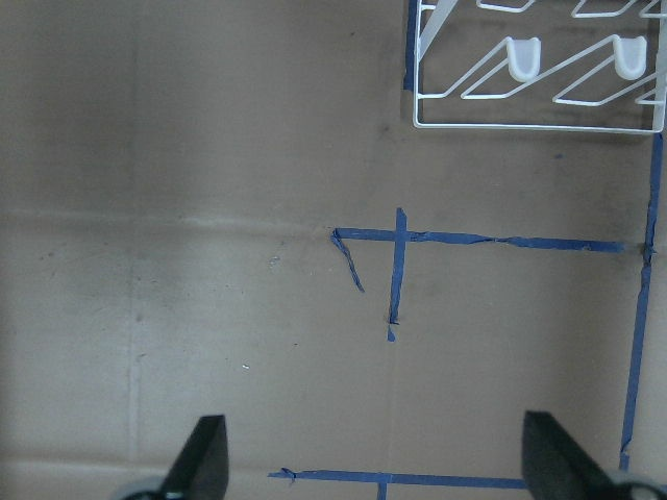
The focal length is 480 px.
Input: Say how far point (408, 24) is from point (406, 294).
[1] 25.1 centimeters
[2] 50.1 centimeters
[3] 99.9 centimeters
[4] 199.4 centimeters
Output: [1]
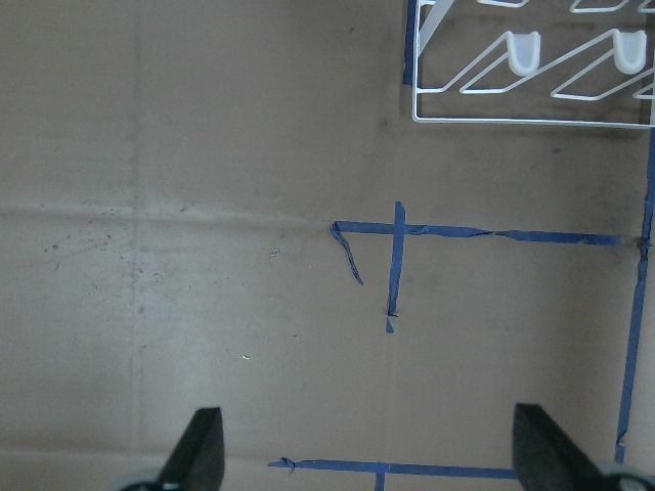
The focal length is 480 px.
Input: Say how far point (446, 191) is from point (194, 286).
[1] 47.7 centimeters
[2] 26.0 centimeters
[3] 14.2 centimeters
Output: [2]
